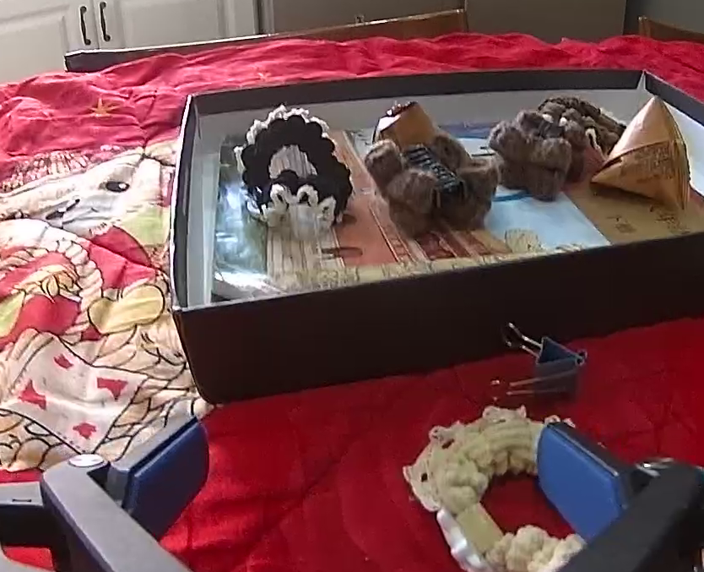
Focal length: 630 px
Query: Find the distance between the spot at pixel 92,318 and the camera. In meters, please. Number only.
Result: 0.245
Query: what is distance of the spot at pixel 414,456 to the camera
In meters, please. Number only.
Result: 0.187
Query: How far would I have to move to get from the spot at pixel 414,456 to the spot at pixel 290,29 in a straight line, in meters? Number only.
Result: 1.294
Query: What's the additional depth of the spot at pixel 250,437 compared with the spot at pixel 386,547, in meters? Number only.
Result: 0.034
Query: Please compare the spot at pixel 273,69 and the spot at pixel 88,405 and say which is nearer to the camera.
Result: spot at pixel 88,405
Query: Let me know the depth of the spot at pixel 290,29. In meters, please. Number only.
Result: 1.312
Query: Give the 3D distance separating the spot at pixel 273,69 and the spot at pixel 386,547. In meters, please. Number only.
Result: 0.427
